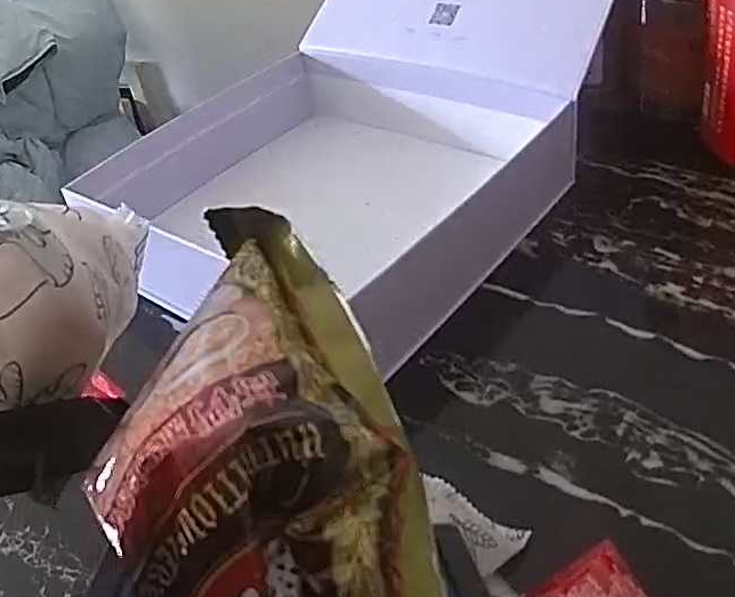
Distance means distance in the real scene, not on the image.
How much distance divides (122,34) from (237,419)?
3.234 ft

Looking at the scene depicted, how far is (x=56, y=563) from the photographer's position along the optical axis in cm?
26.2

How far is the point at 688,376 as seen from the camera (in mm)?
304

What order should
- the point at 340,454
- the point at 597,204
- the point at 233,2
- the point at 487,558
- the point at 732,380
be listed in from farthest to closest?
the point at 233,2, the point at 597,204, the point at 732,380, the point at 487,558, the point at 340,454

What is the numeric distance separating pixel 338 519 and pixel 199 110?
16.18 inches

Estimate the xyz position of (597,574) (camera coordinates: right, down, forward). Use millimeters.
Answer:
(86, 98, 231)

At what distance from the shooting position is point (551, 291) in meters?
0.359

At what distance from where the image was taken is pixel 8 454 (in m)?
0.129

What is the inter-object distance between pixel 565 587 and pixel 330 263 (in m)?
0.224

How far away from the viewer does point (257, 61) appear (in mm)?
907

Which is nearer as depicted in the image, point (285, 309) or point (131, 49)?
point (285, 309)

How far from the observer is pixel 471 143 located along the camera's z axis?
46.6 cm

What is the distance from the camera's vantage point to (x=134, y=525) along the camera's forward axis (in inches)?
3.73

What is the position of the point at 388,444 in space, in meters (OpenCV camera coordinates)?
(0.003, 0.022, 0.105)

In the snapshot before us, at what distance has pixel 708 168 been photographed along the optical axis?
1.432ft

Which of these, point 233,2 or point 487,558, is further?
point 233,2

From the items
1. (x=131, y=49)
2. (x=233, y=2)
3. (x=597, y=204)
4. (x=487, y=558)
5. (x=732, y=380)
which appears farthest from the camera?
(x=131, y=49)

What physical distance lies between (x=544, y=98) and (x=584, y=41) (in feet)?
0.156

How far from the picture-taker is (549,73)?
1.340 ft

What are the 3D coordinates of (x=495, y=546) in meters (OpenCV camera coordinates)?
(0.047, 0.087, 0.238)

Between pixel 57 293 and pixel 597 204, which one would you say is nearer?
pixel 57 293

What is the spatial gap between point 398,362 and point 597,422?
0.315ft

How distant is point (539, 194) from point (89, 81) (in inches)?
30.32
